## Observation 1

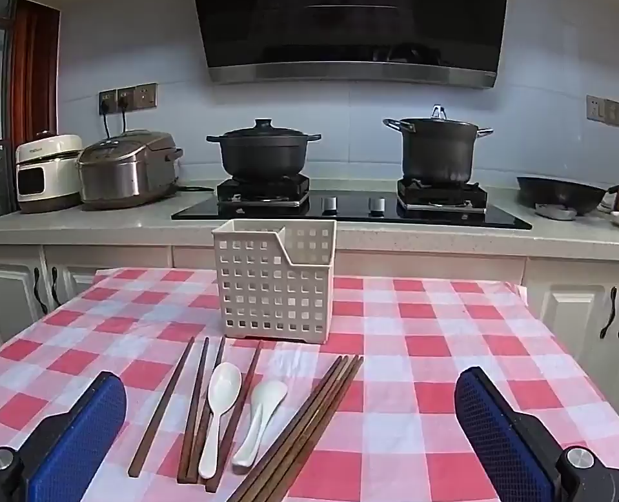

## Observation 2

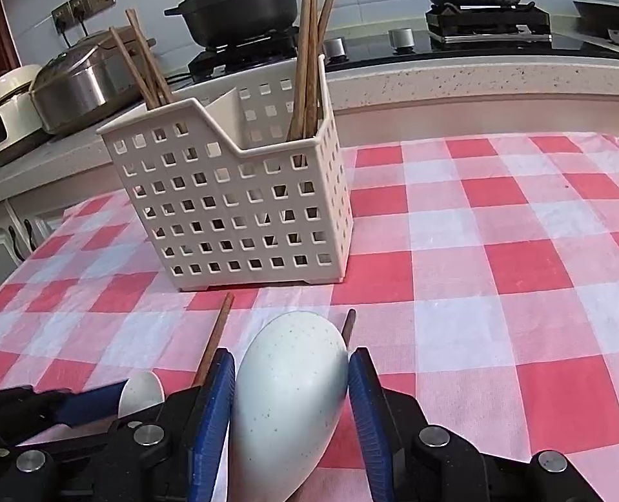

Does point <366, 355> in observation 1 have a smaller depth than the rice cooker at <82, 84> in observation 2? Yes.
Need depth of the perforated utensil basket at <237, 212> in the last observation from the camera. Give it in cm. 25.9 cm.
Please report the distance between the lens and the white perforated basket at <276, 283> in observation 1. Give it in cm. 49.1 cm.
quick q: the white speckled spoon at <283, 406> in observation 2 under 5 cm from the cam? No.
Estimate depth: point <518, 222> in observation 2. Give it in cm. 29.6 cm.
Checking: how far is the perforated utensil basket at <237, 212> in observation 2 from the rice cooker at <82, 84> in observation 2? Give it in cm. 73.6 cm.
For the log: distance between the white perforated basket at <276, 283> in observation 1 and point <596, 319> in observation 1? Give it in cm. 77.5 cm.
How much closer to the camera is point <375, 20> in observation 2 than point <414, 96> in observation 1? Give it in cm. 31.3 cm.
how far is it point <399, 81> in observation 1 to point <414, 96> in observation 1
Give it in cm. 7.2 cm.
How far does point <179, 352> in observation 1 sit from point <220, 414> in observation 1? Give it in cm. 14.9 cm.
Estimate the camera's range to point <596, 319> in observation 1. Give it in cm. 75.4 cm.
